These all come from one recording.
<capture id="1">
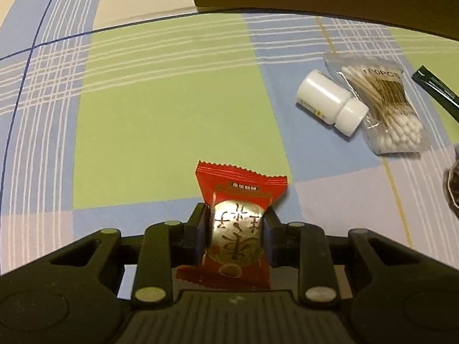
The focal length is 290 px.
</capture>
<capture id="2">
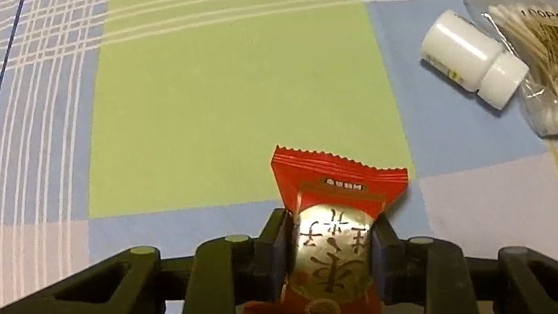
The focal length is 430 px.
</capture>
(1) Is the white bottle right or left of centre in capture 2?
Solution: Right.
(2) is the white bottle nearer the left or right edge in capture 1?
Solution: Right.
